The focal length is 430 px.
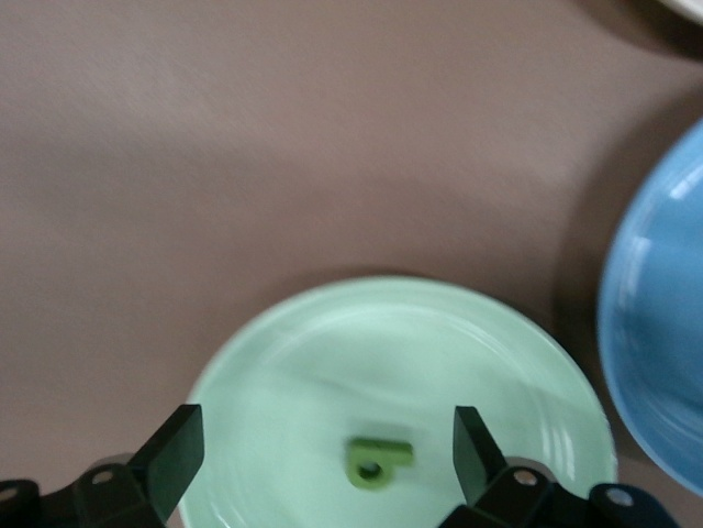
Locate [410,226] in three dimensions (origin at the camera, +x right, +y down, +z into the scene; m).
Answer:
(0.026, -0.020, 0.197)

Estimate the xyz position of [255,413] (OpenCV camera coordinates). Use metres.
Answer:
(-0.049, 0.071, 0.209)

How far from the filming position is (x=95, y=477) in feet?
0.336

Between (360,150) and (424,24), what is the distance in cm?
5.9

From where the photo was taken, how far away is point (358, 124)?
0.190 metres

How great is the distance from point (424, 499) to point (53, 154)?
0.248 meters

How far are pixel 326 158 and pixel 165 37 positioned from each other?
0.291 feet

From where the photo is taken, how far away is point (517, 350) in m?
0.190

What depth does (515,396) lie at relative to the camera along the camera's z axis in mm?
202

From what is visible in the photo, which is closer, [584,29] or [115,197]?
[584,29]

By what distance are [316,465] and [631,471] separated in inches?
6.30

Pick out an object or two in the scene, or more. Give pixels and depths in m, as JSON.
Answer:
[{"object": "green letter", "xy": [378, 460], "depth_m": 0.204}]

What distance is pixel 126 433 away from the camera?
0.223 m

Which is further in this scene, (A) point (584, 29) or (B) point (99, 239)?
(B) point (99, 239)

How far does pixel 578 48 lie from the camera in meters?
0.181

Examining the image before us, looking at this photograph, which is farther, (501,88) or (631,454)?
(631,454)

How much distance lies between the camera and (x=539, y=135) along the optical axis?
0.617ft

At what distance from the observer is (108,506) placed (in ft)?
0.296
